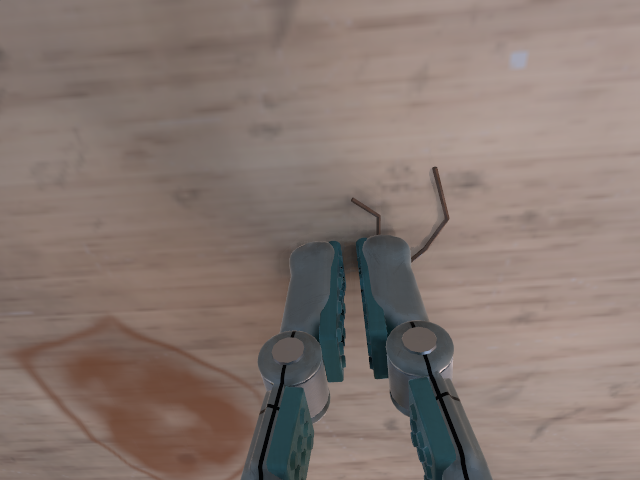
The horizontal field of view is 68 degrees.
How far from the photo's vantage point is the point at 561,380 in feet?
0.518

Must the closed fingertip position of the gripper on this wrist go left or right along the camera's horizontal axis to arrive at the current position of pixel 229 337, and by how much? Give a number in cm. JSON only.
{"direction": "left", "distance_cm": 3.6}

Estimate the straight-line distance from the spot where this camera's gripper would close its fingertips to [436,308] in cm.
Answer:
3.4

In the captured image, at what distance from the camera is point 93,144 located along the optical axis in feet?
0.365

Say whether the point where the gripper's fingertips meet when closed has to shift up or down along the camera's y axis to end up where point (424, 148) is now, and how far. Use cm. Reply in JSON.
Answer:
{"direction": "up", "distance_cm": 3.3}

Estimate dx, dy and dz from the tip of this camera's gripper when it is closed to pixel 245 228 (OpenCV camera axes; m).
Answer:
(-0.027, -0.015, 0.005)

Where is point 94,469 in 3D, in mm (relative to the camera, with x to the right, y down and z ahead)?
(-92, 94, 196)

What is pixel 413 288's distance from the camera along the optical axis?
10.6 centimetres

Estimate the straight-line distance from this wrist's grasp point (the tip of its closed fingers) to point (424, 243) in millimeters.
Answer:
24

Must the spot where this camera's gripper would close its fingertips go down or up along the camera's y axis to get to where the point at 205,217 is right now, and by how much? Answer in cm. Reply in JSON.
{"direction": "up", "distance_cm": 1.8}

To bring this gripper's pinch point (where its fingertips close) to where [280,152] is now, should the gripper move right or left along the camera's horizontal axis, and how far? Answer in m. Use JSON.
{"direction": "left", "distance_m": 0.017}

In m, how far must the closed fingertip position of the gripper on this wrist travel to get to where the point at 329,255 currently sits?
0.010

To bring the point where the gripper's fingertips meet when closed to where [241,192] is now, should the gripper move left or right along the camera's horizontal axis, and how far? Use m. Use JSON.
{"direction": "left", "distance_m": 0.027}

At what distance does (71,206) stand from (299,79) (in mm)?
67

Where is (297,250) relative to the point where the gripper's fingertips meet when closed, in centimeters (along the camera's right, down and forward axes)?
(-1.4, -0.9, 0.2)

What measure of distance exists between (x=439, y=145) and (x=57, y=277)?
0.110 m

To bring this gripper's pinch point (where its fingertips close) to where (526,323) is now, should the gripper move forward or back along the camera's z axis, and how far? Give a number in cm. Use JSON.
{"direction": "forward", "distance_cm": 2.4}

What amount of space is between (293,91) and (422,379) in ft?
0.211

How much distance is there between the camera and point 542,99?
10.3cm

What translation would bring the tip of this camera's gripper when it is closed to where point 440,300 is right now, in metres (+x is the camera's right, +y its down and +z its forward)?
(0.027, 0.005, 0.019)
